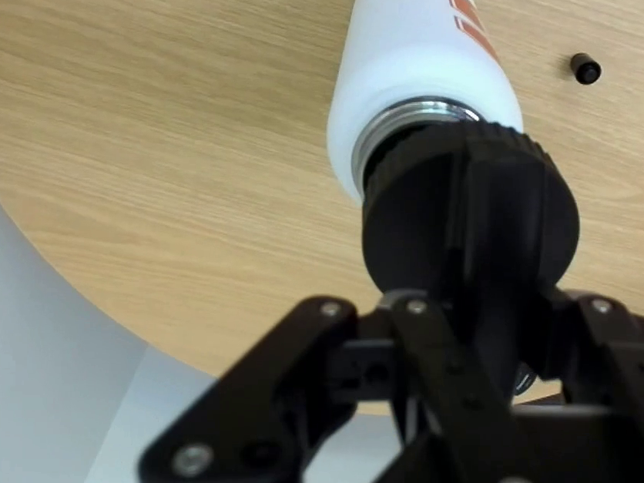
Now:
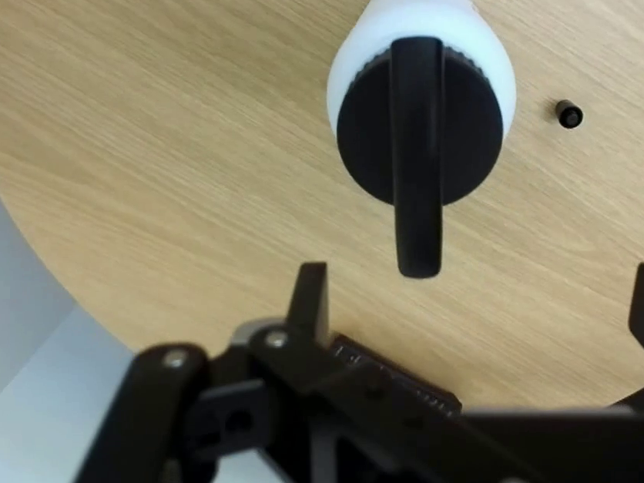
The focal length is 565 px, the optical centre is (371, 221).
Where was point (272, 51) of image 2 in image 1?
[269, 80]
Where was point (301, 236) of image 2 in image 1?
[342, 245]
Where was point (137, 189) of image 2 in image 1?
[178, 237]
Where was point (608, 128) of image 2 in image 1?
[631, 70]
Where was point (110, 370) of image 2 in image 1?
[201, 381]
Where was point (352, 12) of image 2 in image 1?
[337, 22]
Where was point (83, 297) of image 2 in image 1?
[158, 341]
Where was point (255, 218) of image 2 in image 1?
[295, 238]
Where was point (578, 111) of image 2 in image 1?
[595, 65]
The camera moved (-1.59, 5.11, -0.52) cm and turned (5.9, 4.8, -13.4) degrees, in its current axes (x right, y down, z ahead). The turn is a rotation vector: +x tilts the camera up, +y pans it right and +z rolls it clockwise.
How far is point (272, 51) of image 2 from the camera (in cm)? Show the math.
In image 1: (269, 80)
Lens distortion: small
Without the rotation = (269, 80) rotated by (-5.9, -4.8, 13.4) degrees = (251, 113)
Parallax in y = 113 - 51 = 62 px
Pixels from centre = 113 - 221 = -108 px
Depth = (focal length * move down - pixels from centre * move ahead) / parallax = (565 * 5.11 - (-108) * (-0.52)) / 62 = (2887.15 - 56.16) / 62 = 2830.99 / 62 = 45.7 cm
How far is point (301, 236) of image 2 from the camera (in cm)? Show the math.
In image 1: (342, 245)
Lens distortion: small
Without the rotation = (342, 245) rotated by (-5.9, -4.8, 13.4) degrees = (282, 291)
Parallax in y = 291 - 236 = 55 px
Pixels from centre = 291 - 221 = 70 px
Depth = (focal length * move down - pixels from centre * move ahead) / parallax = (565 * 5.11 - 70 * (-0.52)) / 55 = (2887.15 - (-36.4)) / 55 = 2923.55 / 55 = 53.2 cm
